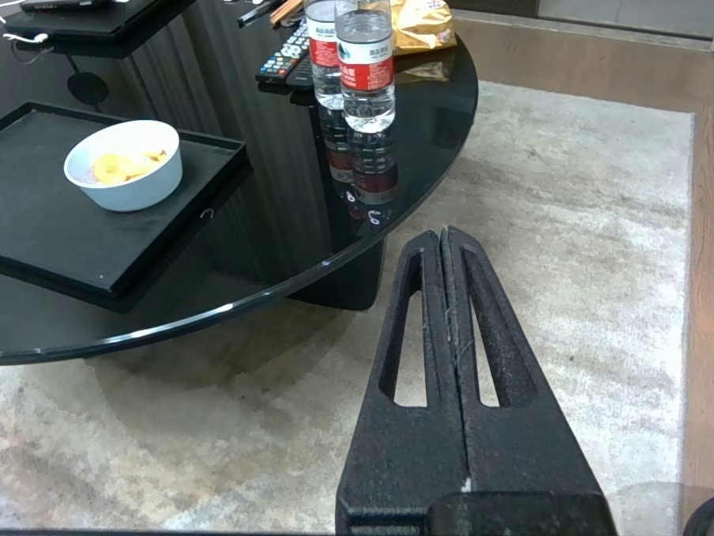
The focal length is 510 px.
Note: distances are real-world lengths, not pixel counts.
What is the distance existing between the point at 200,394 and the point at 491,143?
95.8 centimetres

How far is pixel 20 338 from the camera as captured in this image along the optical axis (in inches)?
18.67

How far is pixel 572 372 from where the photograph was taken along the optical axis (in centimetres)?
86.8

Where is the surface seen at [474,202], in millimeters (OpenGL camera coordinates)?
(285, 158, -1211)

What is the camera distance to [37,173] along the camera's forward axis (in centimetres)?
64.3

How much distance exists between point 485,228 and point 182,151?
2.358 ft

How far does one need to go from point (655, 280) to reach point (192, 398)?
930 mm

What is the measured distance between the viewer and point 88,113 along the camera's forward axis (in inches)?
28.22

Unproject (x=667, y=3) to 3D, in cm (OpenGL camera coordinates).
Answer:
(112.9, 96.4, -174.0)

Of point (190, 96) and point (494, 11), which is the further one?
point (494, 11)

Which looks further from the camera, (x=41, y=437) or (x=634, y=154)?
(x=634, y=154)

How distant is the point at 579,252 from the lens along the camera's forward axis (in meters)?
1.074

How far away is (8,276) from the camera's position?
53.2cm

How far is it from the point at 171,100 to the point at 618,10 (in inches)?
67.45

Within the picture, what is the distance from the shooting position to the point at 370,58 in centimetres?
58.2

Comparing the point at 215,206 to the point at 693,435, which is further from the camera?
the point at 693,435

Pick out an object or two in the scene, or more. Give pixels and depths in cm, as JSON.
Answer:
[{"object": "dish", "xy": [124, 164], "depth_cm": 61.9}]

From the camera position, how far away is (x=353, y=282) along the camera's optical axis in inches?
39.81
